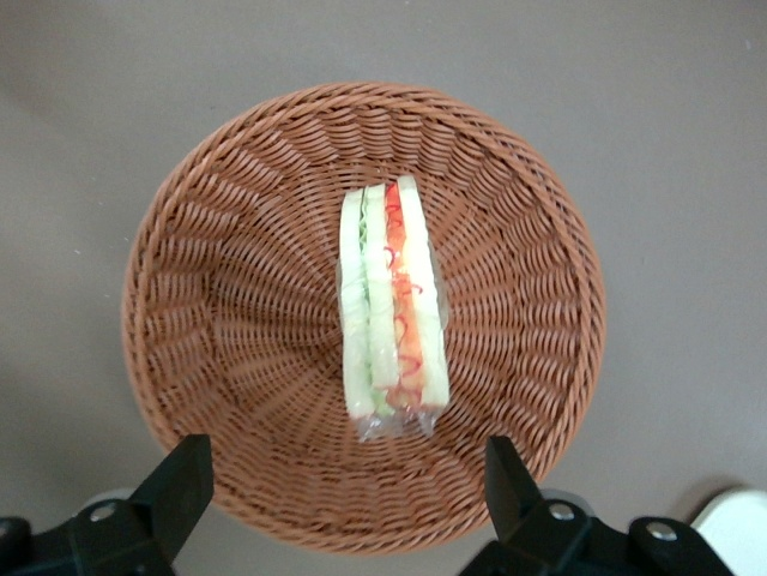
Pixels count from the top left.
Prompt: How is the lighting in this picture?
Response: The lighting is soft and fairly even, with the edges of the picture a bit darker.

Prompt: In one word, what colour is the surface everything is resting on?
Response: Grey

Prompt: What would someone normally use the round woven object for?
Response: It is normally used for holding or serving things such as bread, fruit or snacks.

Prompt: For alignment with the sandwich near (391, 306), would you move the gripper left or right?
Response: Right

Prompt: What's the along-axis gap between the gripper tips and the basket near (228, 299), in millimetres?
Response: 163 mm

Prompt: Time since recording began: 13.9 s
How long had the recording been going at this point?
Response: 13.9 seconds

